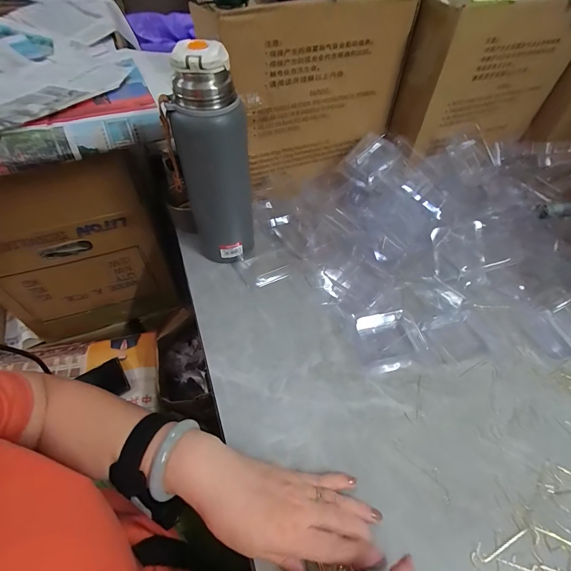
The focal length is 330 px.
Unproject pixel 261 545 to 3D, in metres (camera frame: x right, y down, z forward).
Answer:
(-0.019, 0.204, 0.258)

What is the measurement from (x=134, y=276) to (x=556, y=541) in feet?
2.446

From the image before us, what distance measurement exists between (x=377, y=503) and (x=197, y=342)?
0.546m

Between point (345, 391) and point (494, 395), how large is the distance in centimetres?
17.3

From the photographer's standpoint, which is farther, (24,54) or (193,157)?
(24,54)

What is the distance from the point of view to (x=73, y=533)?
0.217m

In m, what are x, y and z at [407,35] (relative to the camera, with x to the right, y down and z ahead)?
(0.175, -0.358, 0.470)

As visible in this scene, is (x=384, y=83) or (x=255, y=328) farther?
(x=384, y=83)

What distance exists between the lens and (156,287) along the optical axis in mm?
754

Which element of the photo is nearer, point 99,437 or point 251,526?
point 251,526

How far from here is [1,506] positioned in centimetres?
20.1

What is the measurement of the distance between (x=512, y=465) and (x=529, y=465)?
0.019 metres

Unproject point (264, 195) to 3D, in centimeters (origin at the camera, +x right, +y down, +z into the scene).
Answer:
(-3.4, -14.9, 54.5)

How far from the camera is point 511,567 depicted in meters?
0.289

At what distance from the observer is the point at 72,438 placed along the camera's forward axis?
11.31 inches

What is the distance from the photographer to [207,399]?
0.662 metres

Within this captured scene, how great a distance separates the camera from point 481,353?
0.416 meters

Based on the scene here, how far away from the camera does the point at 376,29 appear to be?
0.445 meters

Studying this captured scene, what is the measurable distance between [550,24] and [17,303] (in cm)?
102.6

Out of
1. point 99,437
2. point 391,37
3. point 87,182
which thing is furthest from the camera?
point 87,182

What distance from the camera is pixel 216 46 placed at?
0.310 m

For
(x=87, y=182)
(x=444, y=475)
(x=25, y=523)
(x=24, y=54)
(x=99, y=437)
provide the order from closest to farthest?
(x=25, y=523), (x=99, y=437), (x=444, y=475), (x=87, y=182), (x=24, y=54)

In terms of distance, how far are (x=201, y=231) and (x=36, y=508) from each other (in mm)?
387
